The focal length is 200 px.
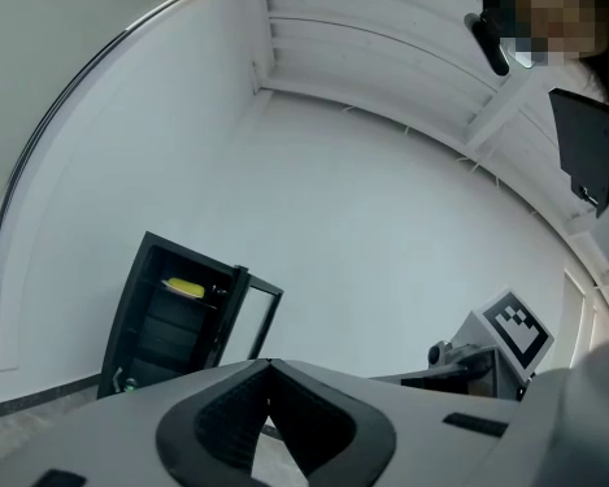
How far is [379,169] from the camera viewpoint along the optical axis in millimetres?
1572

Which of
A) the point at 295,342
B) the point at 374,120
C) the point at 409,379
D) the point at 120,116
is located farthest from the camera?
the point at 374,120

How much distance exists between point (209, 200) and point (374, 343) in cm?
159.8

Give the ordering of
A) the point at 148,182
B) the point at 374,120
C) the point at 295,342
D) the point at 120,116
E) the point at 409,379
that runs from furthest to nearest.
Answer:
the point at 374,120 → the point at 295,342 → the point at 148,182 → the point at 120,116 → the point at 409,379

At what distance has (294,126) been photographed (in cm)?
161.4

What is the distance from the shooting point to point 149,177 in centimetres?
84.1

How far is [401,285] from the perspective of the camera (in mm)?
1373

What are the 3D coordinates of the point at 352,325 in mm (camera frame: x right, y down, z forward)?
(340, 550, 1279)

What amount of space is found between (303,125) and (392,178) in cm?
87.8

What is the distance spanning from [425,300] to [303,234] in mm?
1037

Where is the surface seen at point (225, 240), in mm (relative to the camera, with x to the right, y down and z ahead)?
(-561, -25, 1321)

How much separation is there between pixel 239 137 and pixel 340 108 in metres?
0.99

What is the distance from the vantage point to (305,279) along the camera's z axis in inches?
51.90

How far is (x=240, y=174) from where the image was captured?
1455 mm

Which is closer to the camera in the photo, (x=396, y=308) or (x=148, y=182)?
(x=148, y=182)

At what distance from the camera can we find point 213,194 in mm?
1394

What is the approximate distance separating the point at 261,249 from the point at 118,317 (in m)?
0.96

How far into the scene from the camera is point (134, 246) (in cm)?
84.8

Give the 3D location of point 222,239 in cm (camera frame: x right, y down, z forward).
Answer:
(-58.1, -3.4, 132.1)

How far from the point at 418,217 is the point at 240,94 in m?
1.79

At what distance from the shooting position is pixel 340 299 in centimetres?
131.1

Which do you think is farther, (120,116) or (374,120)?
(374,120)

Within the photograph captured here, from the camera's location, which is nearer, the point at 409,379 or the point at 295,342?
the point at 409,379
